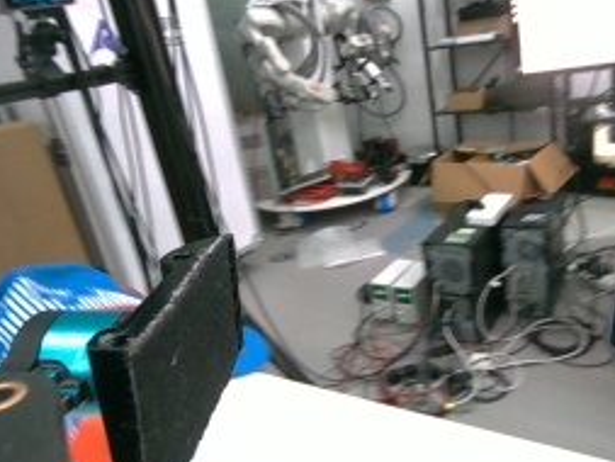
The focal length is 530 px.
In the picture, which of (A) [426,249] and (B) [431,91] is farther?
(B) [431,91]

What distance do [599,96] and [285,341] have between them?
192.4 centimetres

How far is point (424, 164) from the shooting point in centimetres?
326.8

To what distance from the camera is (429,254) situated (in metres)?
1.624

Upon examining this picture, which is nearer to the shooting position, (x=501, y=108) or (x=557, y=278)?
(x=557, y=278)

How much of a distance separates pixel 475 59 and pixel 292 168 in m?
1.311

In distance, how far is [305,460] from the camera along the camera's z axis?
491 millimetres

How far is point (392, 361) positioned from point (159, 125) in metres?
0.976

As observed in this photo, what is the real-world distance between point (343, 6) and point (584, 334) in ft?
7.985

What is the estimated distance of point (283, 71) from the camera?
2.809 m

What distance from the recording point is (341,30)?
3182 mm

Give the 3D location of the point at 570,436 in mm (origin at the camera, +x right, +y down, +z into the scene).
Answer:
(654, 513, 1229)

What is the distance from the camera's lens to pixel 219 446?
21.03 inches

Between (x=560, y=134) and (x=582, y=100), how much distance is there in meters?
0.256

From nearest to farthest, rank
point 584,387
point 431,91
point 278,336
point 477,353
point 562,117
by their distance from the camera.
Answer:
point 584,387
point 477,353
point 278,336
point 562,117
point 431,91

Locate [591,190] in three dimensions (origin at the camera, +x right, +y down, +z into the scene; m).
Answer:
(1.484, -0.211, 2.599)

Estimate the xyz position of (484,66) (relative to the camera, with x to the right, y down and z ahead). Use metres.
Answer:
(1.093, -1.010, 3.160)

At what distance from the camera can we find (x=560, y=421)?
1279mm

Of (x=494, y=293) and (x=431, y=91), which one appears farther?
(x=431, y=91)

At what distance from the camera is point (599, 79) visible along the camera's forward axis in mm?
2689

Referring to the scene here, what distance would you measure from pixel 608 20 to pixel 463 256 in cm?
76.2

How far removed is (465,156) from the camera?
2.776 m

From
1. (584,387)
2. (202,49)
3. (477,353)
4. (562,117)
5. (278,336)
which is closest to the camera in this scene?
(584,387)
